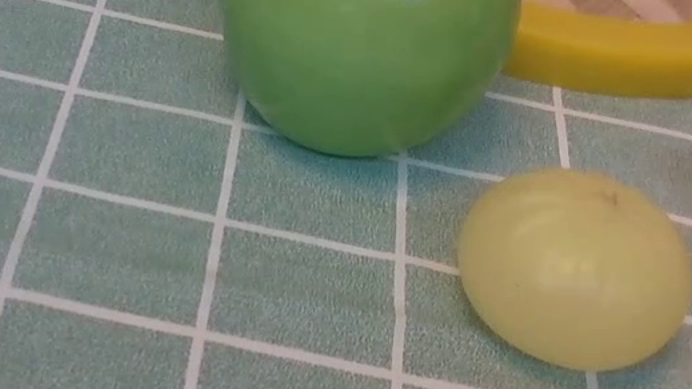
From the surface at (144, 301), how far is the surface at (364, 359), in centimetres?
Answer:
I get 5.5 centimetres.
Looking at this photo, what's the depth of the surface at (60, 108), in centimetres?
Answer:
Somewhere near 32.8 centimetres.
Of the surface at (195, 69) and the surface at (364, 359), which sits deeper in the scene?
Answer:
That would be the surface at (195, 69).
